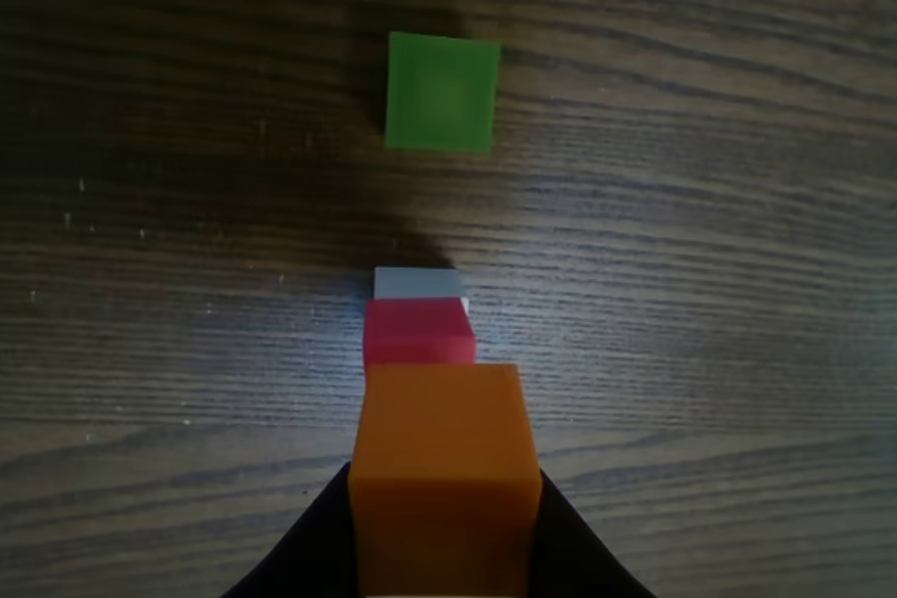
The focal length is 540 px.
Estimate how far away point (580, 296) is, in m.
0.18
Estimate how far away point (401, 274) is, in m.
0.16
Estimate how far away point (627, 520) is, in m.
0.21
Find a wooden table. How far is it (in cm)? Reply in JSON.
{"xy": [746, 333], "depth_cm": 18.9}
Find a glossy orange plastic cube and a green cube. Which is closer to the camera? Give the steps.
Glossy orange plastic cube: pixel (446, 474), depth: about 7.4 cm
Green cube: pixel (442, 92), depth: about 12.7 cm
Comparison: 7.4 < 12.7
Closer: glossy orange plastic cube
